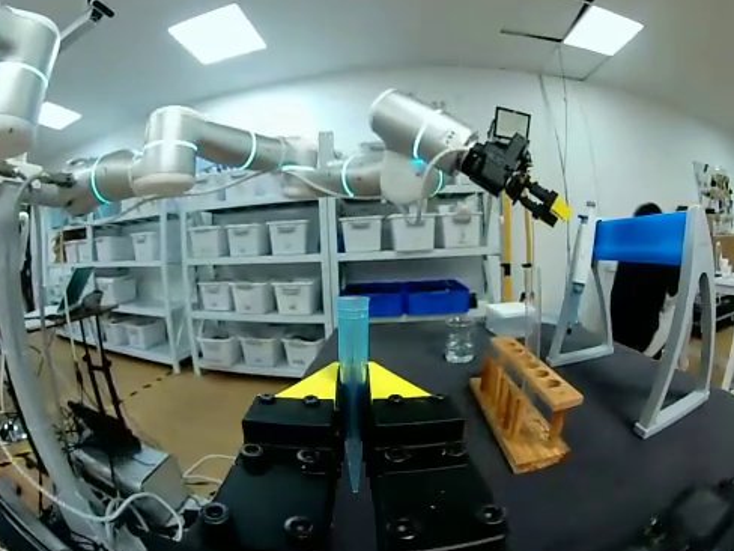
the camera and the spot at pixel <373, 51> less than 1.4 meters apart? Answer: No.
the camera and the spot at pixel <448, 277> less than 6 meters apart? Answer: Yes.
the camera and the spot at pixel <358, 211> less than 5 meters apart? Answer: Yes.
